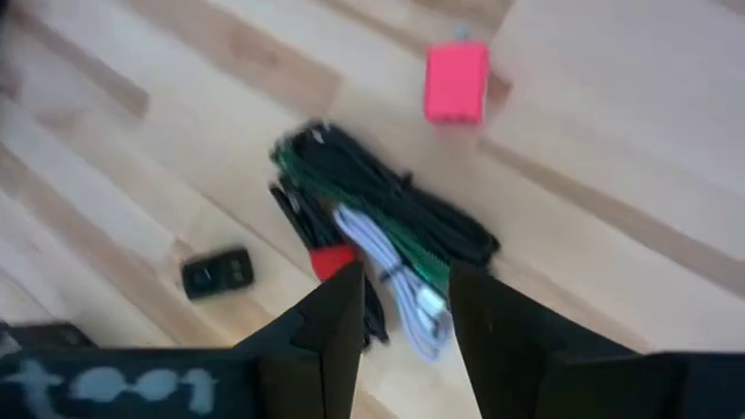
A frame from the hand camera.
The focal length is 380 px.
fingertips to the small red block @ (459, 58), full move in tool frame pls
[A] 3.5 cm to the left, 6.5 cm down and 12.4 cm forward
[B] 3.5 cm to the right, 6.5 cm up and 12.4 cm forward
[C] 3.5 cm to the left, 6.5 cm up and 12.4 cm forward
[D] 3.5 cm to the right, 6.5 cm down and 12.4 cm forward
B
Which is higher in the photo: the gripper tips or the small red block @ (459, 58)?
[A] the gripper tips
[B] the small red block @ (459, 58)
B
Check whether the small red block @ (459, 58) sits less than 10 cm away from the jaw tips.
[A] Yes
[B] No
B
